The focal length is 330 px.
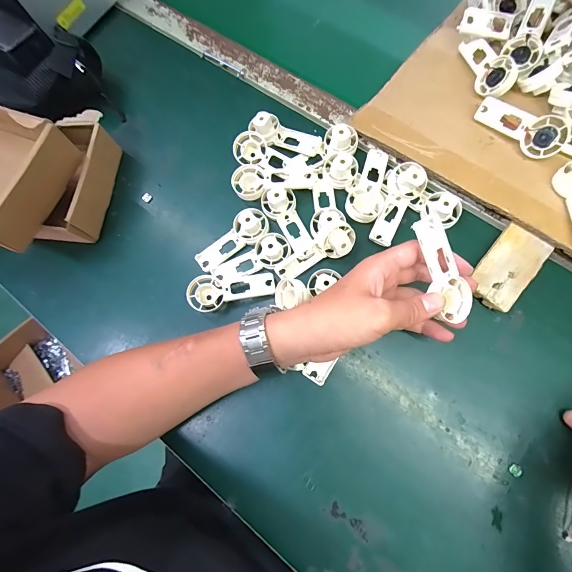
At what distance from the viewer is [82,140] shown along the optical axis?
384mm

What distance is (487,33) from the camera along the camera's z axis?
374 millimetres

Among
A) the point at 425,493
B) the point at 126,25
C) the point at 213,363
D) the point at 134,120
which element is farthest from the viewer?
the point at 126,25

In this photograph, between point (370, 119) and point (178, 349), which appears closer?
point (178, 349)

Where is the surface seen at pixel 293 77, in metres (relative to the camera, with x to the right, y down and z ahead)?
(0.010, -0.279, 0.438)

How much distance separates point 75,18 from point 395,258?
1.857 ft

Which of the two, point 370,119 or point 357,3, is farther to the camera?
point 357,3

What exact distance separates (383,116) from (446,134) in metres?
0.08

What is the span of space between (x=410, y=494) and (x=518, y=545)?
9.8 centimetres

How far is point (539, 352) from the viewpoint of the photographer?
0.32 meters

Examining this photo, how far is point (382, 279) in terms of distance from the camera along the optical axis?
0.874ft

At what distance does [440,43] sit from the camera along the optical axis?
415 millimetres

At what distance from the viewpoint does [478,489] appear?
30.3 cm

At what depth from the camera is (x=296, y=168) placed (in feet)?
1.26

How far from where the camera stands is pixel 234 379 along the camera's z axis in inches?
11.10

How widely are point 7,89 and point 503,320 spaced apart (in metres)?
0.71

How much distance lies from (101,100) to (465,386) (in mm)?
567

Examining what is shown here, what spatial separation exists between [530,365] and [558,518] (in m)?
0.13

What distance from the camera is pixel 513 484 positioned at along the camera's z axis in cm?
30.2

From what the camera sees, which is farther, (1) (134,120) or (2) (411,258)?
(1) (134,120)

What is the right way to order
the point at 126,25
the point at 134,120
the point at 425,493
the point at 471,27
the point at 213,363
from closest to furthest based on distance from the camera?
1. the point at 213,363
2. the point at 425,493
3. the point at 471,27
4. the point at 134,120
5. the point at 126,25

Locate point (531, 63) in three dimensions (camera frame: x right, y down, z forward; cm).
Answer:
(27.5, -24.9, 36.5)

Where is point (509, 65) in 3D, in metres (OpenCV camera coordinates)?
(0.246, -0.242, 0.358)
